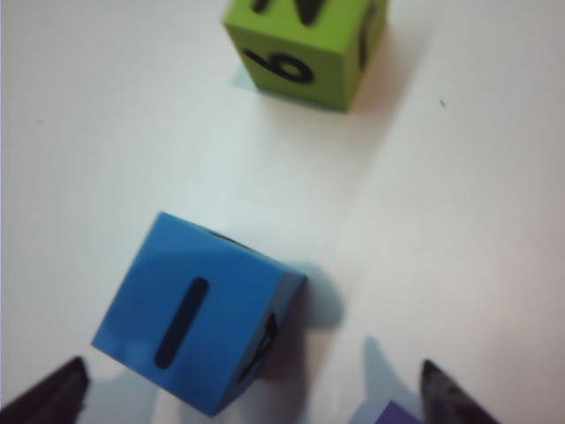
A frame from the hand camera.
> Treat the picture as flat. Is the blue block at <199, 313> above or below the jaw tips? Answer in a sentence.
In the picture, the blue block at <199, 313> is above the jaw tips.
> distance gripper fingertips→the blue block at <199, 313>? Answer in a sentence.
The distance from the fingertips to the blue block at <199, 313> is 1.6 inches.
